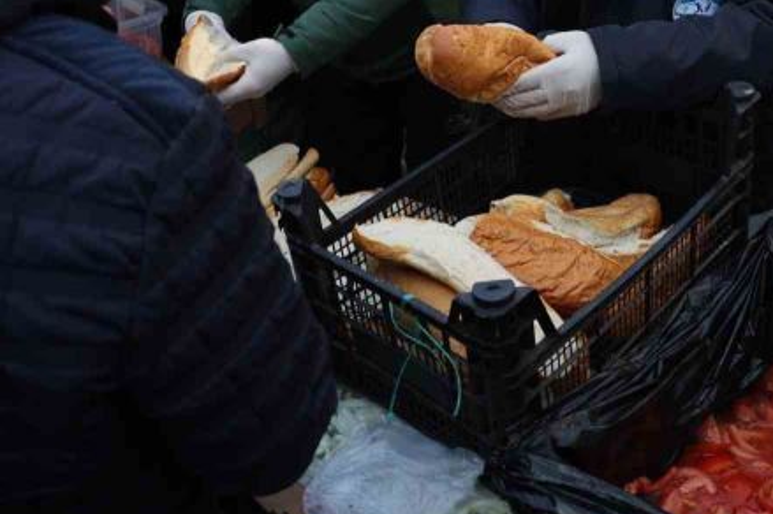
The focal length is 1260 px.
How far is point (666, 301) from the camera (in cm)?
131.7
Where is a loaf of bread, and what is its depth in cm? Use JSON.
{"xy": [435, 254], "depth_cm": 128.8}
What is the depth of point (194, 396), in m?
0.965
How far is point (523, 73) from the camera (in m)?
1.432
